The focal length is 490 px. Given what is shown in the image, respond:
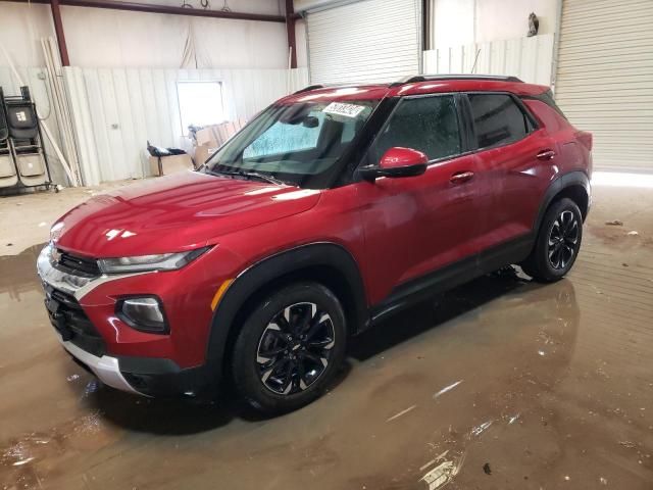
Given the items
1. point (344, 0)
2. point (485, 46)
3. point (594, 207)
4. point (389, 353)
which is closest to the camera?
point (389, 353)

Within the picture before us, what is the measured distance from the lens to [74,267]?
2.14 metres

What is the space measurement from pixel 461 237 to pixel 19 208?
7.43 m

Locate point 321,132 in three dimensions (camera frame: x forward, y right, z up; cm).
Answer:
(280, -3, 65)

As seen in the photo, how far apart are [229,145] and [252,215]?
1.33 m

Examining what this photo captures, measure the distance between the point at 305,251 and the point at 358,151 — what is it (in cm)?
64

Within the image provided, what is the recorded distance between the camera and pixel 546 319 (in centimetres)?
328

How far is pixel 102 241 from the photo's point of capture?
2080 millimetres

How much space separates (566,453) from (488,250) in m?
1.39

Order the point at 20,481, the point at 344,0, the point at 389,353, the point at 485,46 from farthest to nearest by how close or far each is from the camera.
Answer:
the point at 344,0 > the point at 485,46 > the point at 389,353 > the point at 20,481

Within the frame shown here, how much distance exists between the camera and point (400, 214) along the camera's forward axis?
8.44 ft

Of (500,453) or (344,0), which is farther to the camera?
(344,0)

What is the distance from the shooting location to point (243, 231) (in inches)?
81.1

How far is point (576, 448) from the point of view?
2.08 meters

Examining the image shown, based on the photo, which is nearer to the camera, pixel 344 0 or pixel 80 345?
pixel 80 345

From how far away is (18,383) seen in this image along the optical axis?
279 centimetres

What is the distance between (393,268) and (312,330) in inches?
23.0

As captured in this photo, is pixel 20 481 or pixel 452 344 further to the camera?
pixel 452 344

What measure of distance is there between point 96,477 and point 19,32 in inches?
381

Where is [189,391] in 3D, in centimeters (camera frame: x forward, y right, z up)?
(203, -57, -61)

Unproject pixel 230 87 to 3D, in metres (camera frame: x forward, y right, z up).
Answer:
(11.66, -2.31, 3.78)

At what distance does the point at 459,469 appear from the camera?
1.99 meters

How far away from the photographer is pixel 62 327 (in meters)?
2.20
